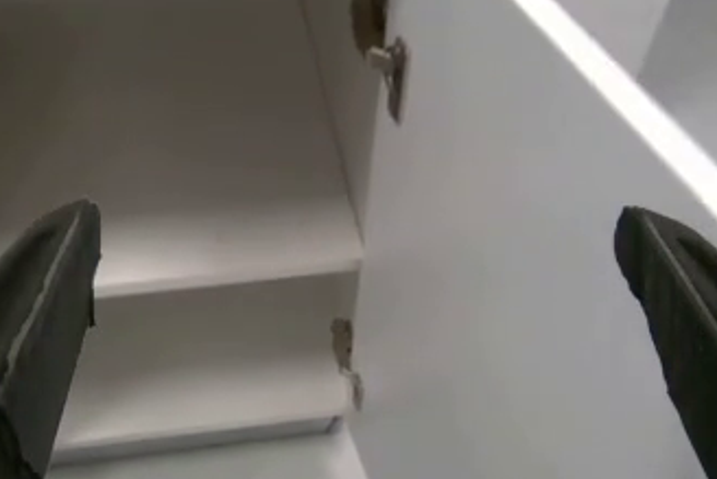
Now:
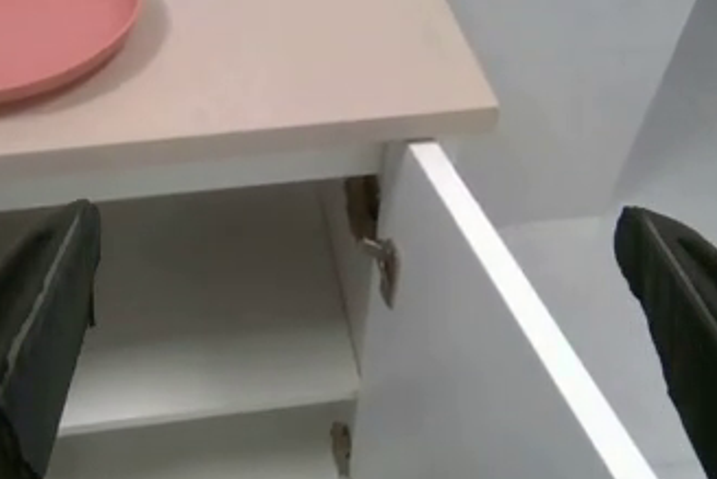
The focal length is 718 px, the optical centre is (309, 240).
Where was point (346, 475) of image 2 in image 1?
[347, 368]
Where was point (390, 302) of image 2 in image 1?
[398, 117]
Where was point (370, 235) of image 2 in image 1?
[377, 44]
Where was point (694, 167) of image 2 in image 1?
[699, 105]
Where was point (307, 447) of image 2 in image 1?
[307, 354]
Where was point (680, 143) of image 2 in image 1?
[685, 82]
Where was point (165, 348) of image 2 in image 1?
[160, 222]
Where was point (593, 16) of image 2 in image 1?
out of view
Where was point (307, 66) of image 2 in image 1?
out of view
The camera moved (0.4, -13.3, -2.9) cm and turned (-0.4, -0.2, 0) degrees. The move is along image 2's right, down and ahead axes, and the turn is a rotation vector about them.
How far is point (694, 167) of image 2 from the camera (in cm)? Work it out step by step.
Match in image 1: (699, 105)
Lens distortion: small
With the camera's turn undone = (699, 105) rotated by (0.4, 0.2, 0) degrees = (703, 100)
Disparity in y = 100 - 167 = -67 px
Pixels from centre = 100 - 240 = -140 px
Depth = (focal length * move down - pixels from centre * move ahead) / disparity = (718 * (-13.3) - (-140) * (-2.9)) / (-67) = (-9549.4 - 406) / (-67) = -9955.4 / (-67) = 148.6 cm
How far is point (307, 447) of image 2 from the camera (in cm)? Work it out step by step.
Match in image 1: (307, 354)
Lens distortion: small
With the camera's turn undone = (307, 354) rotated by (0.4, 0.2, 0) degrees = (310, 349)
Disparity in y = 349 - 447 = -98 px
Pixels from centre = 349 - 240 = 109 px
Depth = (focal length * move down - pixels from centre * move ahead) / disparity = (718 * (-13.3) - 109 * (-2.9)) / (-98) = (-9549.4 - (-316.1)) / (-98) = -9233.3 / (-98) = 94.2 cm
